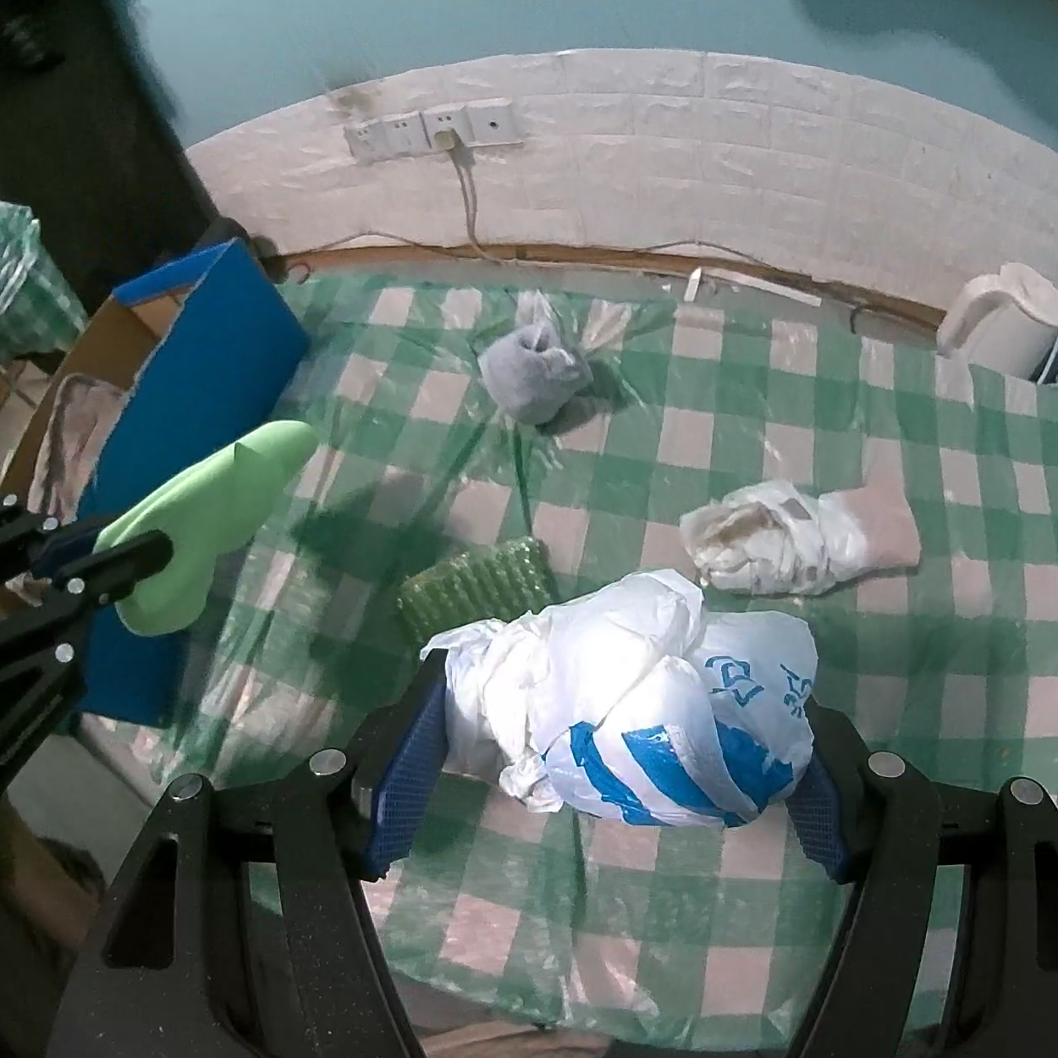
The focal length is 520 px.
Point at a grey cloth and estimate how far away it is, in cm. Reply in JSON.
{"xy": [531, 375], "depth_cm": 25.2}
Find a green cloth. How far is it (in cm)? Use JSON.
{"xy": [1006, 661], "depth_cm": 22.0}
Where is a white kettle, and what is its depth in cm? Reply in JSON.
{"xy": [1006, 317], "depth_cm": 49.9}
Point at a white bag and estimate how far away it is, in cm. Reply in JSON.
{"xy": [630, 703], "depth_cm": 7.6}
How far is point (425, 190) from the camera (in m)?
0.769
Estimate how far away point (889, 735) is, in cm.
21.8
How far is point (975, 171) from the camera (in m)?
0.465
